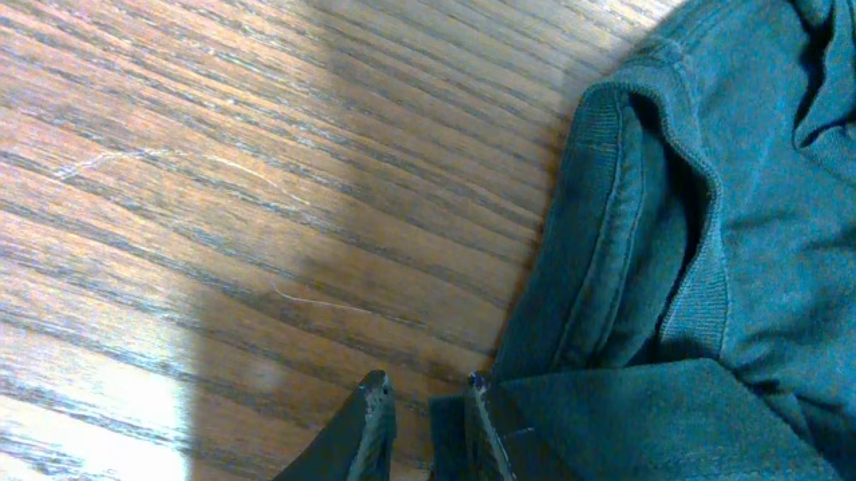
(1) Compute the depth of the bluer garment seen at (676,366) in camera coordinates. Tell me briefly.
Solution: It's about 10.5cm away.
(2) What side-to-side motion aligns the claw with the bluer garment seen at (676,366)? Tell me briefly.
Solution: Roughly 6.0cm right for the bluer garment seen at (676,366).
